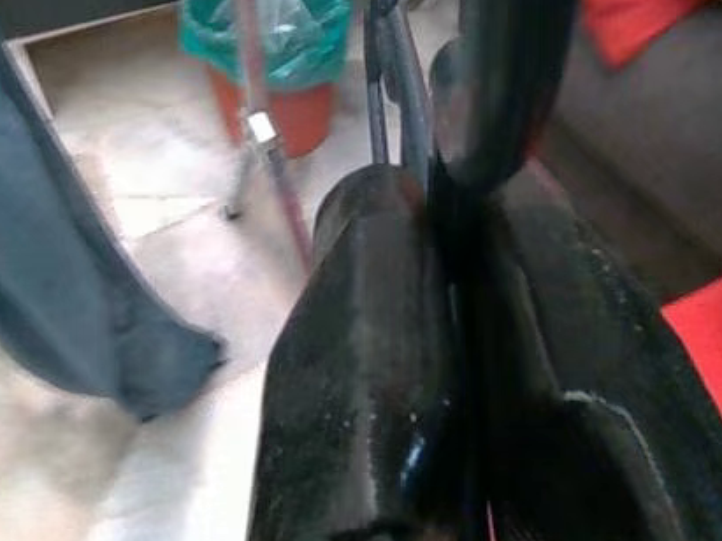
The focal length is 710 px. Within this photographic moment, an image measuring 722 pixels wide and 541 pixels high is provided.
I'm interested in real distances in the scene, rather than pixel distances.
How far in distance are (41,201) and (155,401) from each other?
0.345 metres

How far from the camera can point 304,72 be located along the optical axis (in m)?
0.937

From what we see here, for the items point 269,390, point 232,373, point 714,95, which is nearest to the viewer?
point 269,390

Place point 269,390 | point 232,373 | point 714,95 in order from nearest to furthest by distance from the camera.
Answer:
1. point 269,390
2. point 714,95
3. point 232,373

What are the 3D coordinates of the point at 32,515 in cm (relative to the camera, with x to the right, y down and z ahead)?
(-35.1, 26.1, 76.4)

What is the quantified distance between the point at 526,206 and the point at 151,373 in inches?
28.30

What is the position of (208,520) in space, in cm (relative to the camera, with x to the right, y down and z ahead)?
(-16.0, 26.0, 75.6)

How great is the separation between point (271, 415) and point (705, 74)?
717 millimetres

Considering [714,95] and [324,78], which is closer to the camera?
[714,95]

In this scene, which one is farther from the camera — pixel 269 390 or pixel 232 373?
pixel 232 373

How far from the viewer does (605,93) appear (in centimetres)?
75.7

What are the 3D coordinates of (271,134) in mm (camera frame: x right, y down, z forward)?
(-91, -139, 707)

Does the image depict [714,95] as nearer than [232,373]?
Yes

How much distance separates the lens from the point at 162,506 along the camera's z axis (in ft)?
2.516

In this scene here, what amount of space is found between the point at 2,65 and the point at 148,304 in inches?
11.10

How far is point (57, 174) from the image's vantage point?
1.797 ft

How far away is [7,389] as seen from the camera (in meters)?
0.854

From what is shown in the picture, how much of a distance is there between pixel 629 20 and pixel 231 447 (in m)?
0.620

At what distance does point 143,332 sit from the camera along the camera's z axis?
0.701 meters

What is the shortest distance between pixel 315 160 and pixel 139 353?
482 mm

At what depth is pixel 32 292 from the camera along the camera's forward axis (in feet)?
1.767

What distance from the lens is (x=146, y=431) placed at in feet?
2.693

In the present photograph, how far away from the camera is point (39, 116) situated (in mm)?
540
